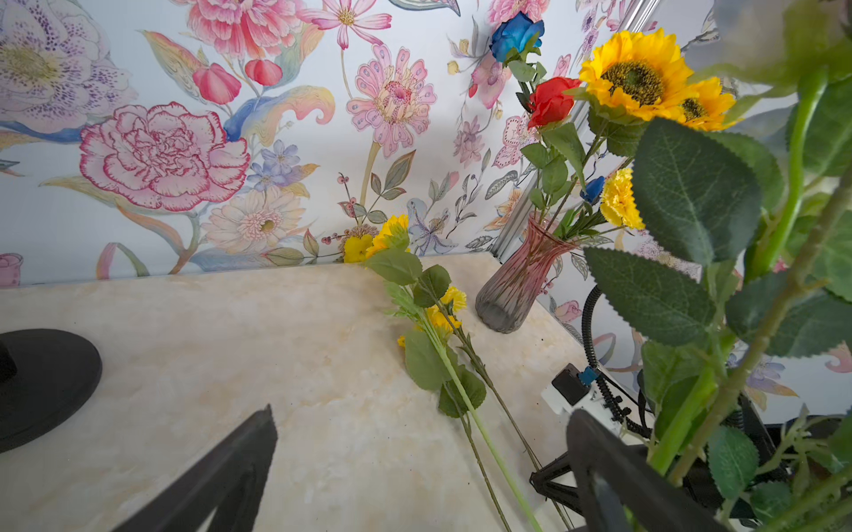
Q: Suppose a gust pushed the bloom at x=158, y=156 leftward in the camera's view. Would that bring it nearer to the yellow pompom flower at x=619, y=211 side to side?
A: no
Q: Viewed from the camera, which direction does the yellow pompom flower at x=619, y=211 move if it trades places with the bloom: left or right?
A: left
